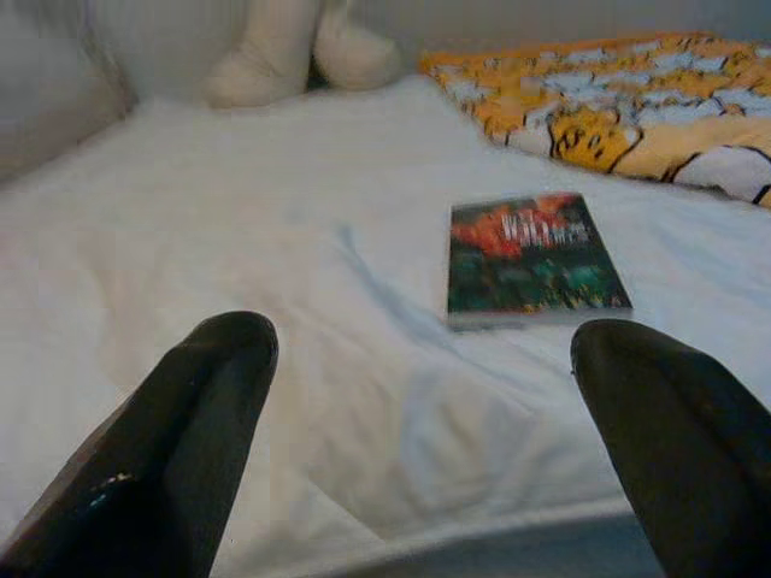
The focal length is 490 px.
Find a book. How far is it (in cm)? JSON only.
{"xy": [531, 258], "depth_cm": 43.8}
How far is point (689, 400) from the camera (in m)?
0.068
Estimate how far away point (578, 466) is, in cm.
28.4
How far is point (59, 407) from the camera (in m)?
0.346
